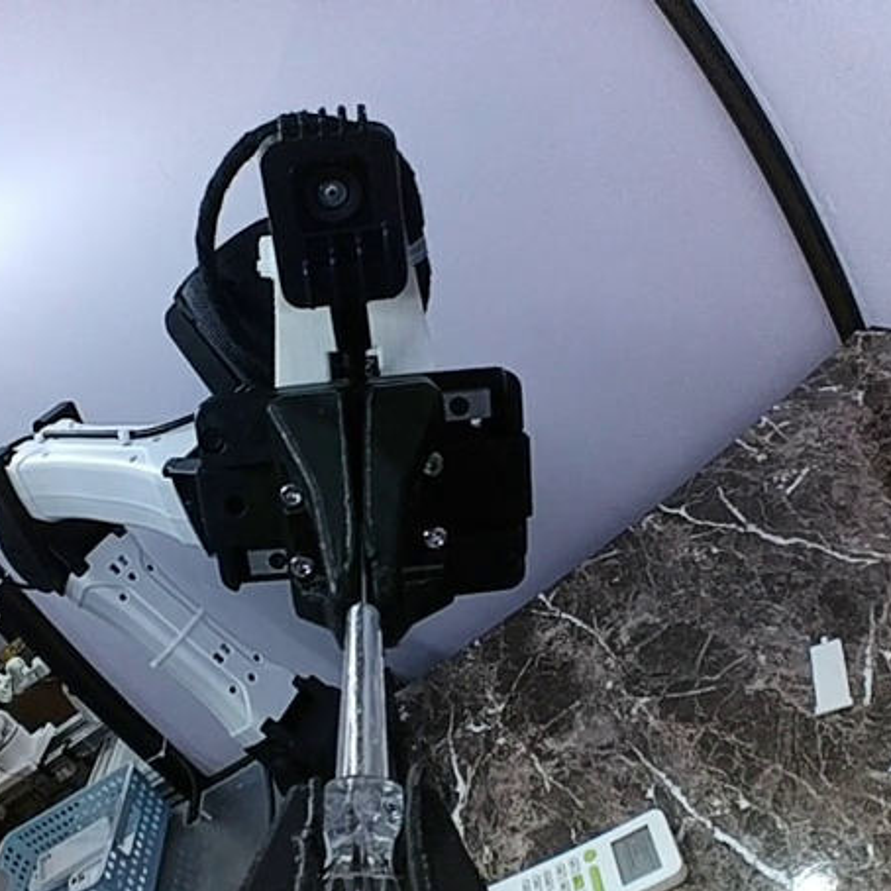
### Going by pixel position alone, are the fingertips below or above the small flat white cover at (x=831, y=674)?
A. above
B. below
B

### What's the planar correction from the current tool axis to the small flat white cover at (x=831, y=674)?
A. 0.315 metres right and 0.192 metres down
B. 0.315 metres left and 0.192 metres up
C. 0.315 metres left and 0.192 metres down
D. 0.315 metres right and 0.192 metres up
A

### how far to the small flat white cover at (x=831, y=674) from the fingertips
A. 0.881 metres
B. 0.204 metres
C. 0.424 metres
C

